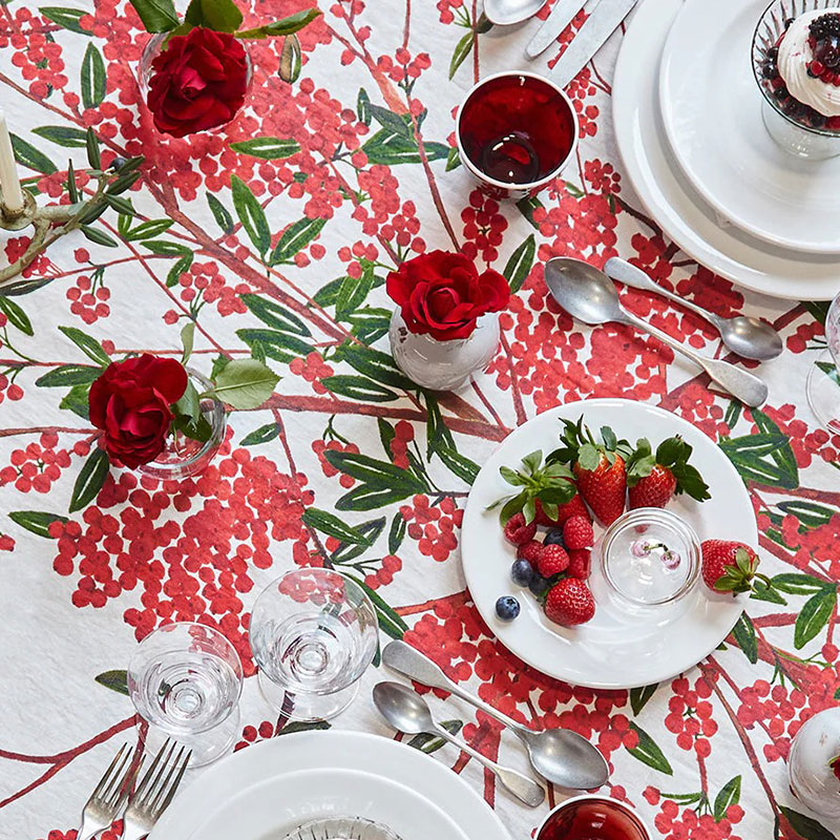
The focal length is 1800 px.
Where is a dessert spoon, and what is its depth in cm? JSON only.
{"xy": [540, 746], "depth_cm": 128.2}
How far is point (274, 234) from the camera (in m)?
1.334
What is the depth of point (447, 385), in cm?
130.4
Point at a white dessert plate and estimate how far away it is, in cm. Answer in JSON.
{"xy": [608, 630], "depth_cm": 129.0}
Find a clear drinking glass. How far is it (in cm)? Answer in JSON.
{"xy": [313, 642], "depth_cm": 129.2}
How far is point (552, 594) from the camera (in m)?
1.275
